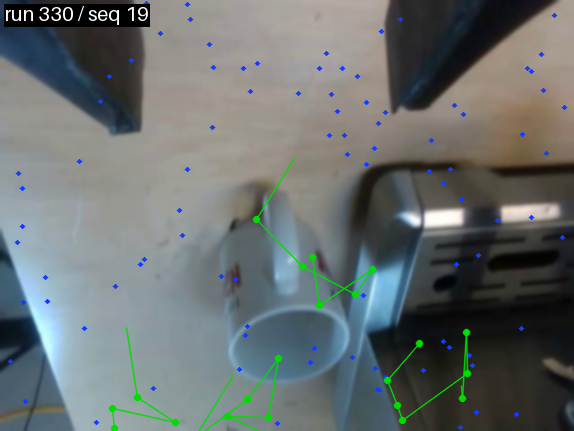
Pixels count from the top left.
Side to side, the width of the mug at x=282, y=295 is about 8 centimetres.
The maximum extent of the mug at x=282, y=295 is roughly 12 centimetres.
